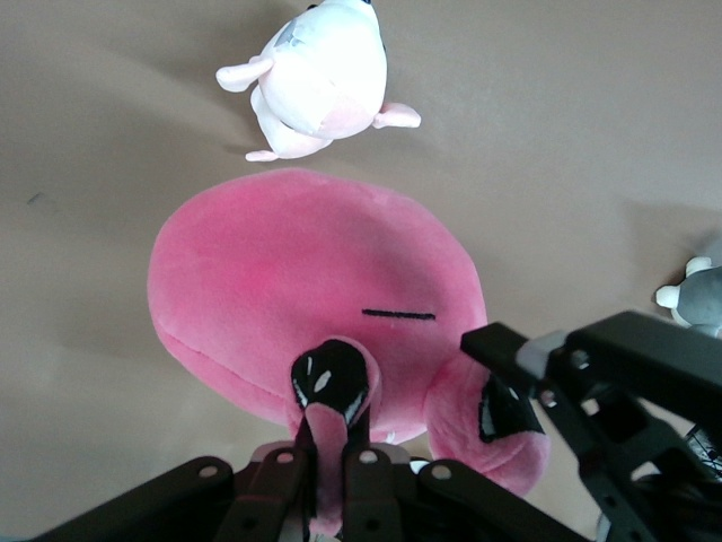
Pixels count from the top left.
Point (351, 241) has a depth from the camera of 19 cm.
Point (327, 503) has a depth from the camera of 12 cm.
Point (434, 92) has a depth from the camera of 50 cm.
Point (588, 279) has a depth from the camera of 69 cm.
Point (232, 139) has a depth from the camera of 47 cm.
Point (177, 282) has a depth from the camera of 19 cm.
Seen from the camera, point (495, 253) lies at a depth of 62 cm.
